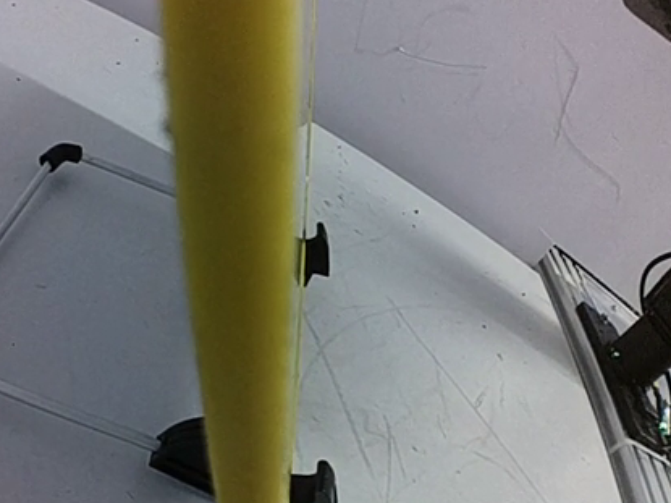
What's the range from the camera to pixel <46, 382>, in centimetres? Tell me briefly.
The range from the camera to pixel <46, 382> is 18.5 centimetres.
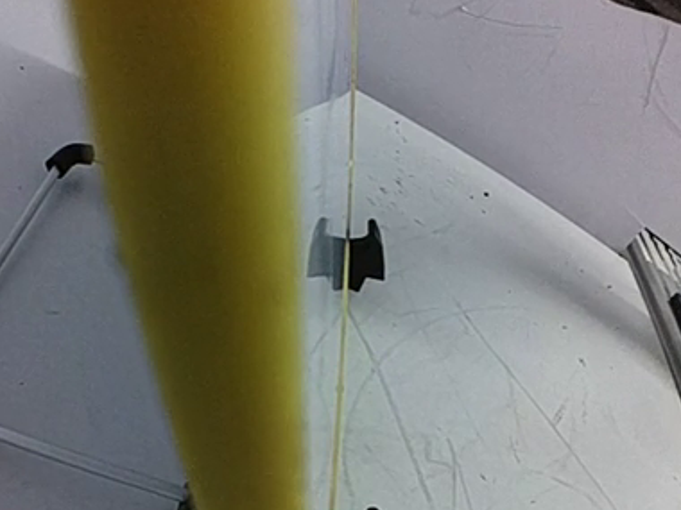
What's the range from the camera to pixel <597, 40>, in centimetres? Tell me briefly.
The range from the camera to pixel <597, 40> is 51.1 centimetres.
